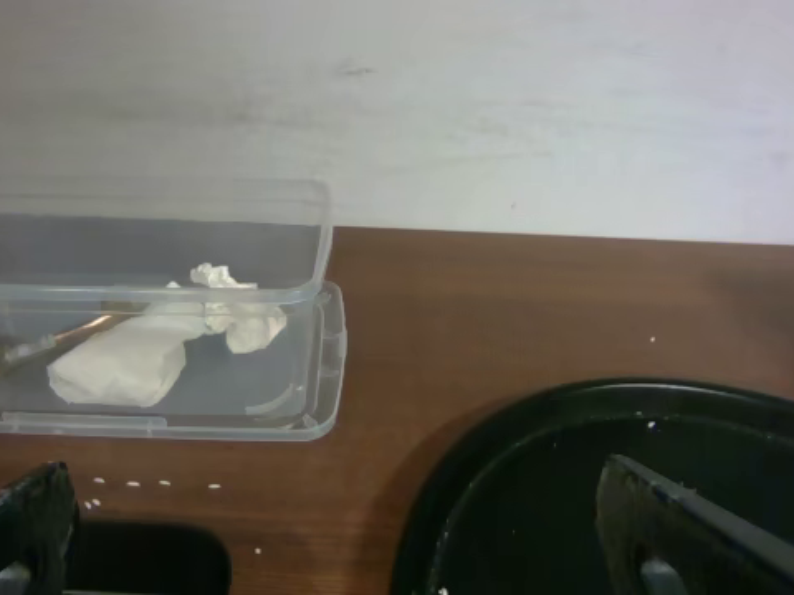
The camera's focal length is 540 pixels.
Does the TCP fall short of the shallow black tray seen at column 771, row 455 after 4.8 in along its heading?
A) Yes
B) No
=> A)
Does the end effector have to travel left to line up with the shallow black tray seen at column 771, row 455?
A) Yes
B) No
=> B)
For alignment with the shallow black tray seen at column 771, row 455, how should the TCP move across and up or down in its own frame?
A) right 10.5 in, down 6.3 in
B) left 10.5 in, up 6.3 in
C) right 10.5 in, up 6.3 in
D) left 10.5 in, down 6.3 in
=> A)
